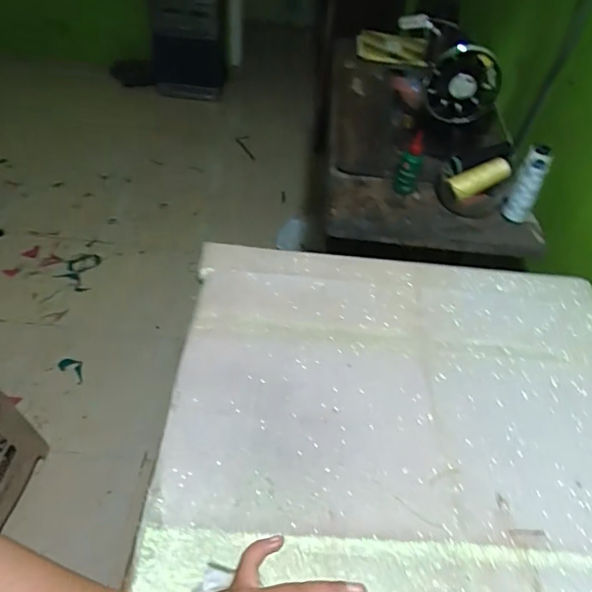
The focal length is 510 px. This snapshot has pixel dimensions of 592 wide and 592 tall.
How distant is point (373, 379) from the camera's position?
0.664 meters

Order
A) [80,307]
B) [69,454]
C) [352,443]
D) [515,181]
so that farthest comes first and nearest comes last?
1. [80,307]
2. [69,454]
3. [515,181]
4. [352,443]

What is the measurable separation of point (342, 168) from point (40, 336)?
110.9 cm

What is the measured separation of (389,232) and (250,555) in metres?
0.629

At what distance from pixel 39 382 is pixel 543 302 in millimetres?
1304

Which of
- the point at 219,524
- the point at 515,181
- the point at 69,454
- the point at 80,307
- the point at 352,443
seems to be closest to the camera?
the point at 219,524

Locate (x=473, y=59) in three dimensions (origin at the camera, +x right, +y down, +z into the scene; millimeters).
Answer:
(289, -387, 840)

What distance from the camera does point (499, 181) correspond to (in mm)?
887

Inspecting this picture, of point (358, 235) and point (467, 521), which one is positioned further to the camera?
point (358, 235)

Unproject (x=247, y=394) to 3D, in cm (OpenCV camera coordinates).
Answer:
(-5.9, 12.1, 63.0)

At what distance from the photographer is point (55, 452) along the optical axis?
1310 millimetres

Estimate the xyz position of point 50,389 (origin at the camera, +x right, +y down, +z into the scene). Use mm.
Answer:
(-683, 261, 1429)

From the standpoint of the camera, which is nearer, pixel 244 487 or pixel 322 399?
pixel 244 487

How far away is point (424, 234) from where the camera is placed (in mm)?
891

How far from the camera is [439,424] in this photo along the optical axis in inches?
24.71

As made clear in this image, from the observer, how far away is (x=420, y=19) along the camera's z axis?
103.6cm

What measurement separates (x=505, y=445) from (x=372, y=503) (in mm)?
182

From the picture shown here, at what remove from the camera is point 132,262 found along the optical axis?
180.9 cm

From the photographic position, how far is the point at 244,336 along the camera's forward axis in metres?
0.690

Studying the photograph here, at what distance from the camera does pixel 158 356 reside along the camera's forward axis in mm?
1562

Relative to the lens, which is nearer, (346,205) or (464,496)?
(464,496)

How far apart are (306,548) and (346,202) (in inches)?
23.16

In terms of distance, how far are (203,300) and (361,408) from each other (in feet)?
0.863
